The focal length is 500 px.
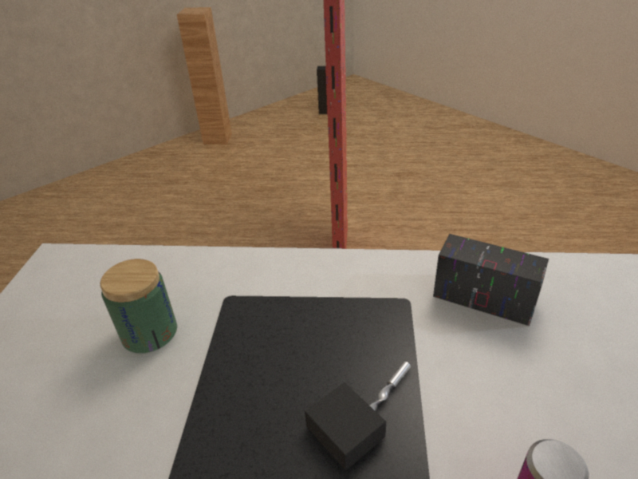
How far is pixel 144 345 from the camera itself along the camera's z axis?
74.0 centimetres

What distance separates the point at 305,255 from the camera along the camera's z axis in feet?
3.03

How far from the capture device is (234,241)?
2.53m

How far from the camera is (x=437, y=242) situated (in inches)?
96.40

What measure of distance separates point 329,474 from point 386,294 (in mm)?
318

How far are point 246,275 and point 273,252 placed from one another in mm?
76

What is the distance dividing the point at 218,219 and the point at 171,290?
72.92 inches

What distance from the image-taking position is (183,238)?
2.57m

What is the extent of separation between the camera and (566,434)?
62.3 centimetres

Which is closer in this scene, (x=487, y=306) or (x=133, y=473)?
(x=133, y=473)

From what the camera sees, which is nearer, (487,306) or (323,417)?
(323,417)

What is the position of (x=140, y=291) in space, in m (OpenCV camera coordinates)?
(-0.245, 0.072, 0.690)

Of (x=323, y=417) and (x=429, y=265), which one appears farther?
(x=429, y=265)

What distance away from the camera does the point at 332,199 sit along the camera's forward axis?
6.807 feet

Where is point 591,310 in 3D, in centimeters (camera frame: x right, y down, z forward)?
(42.7, 11.1, 78.5)

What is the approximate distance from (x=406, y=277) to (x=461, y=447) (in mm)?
313

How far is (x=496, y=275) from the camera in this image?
0.74 meters
